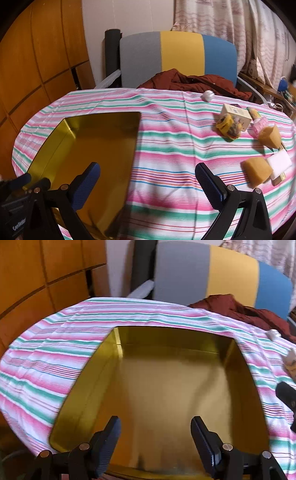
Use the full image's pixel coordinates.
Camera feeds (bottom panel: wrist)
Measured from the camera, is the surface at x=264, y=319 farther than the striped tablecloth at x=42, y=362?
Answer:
Yes
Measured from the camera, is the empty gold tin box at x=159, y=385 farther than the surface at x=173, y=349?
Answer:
No
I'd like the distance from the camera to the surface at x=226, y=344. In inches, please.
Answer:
Roughly 10.8 in.
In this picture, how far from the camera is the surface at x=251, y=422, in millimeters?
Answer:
About 156 mm from the camera.
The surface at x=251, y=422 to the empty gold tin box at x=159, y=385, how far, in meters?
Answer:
About 0.165 m, straight-line.
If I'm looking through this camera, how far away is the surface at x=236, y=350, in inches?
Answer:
About 9.8 in.
